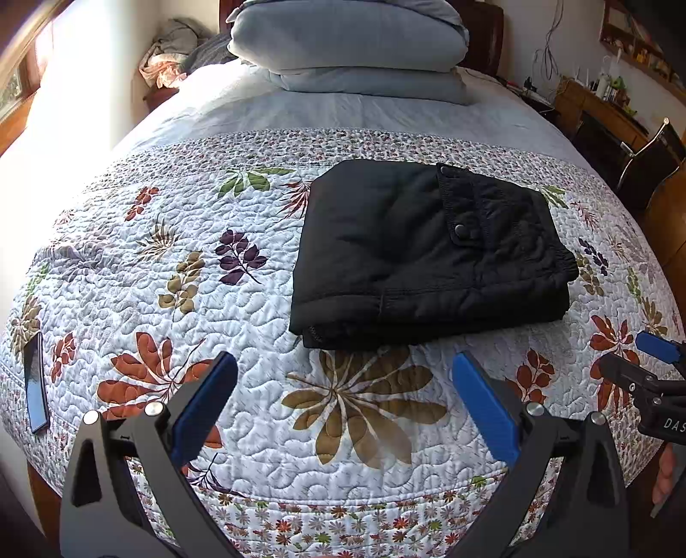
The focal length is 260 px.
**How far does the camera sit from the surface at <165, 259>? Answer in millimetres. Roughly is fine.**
321 millimetres.

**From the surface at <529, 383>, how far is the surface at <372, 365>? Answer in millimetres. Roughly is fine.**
192 millimetres.

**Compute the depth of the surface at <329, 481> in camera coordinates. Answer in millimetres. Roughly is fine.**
189 millimetres.

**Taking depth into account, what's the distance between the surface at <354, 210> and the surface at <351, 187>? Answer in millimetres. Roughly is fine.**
43 millimetres.

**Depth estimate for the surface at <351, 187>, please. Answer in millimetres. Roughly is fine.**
307 millimetres.

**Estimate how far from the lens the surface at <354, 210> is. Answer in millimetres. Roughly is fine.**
284 millimetres.

